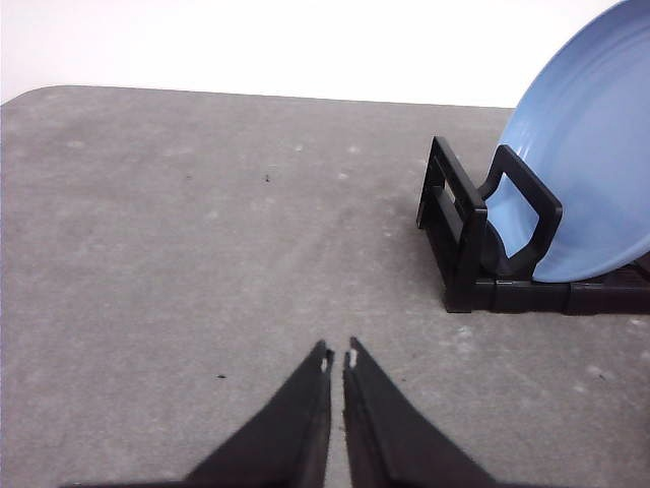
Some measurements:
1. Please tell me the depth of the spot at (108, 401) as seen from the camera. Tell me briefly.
It's about 23.8 cm away.
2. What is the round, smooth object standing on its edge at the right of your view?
A plate
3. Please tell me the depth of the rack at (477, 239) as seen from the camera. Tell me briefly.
Depth: 28.3 cm.
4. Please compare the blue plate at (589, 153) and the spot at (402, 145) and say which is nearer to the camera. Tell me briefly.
Looks like the blue plate at (589, 153).
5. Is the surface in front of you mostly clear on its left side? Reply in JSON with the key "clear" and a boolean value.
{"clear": true}
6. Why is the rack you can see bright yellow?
It isn't yellow; it's black.
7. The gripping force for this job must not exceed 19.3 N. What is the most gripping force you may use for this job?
I may use at most 19.3 N of gripping force.
